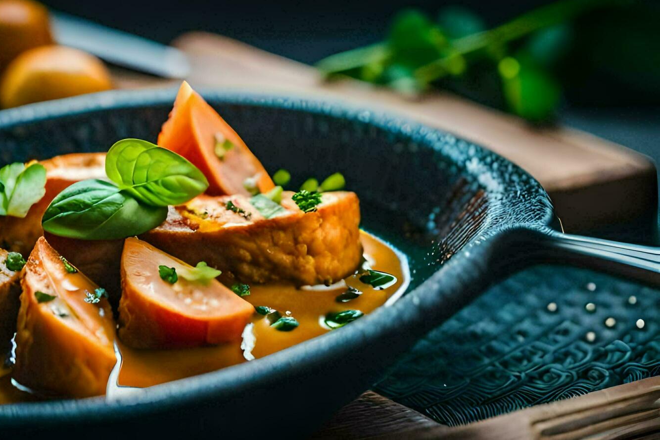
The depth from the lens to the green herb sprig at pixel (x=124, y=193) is 15.1 inches.
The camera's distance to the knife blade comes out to 28.7 inches.
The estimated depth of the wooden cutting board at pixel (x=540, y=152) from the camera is 22.9 inches.
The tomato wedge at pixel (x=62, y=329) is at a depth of 13.7 inches.
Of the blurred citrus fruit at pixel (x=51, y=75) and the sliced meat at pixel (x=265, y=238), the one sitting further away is the blurred citrus fruit.
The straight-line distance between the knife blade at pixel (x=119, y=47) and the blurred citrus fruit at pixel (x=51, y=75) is 5.2 inches.
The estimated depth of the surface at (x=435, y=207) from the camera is 17.4 inches.
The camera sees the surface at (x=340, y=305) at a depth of 15.7 inches.
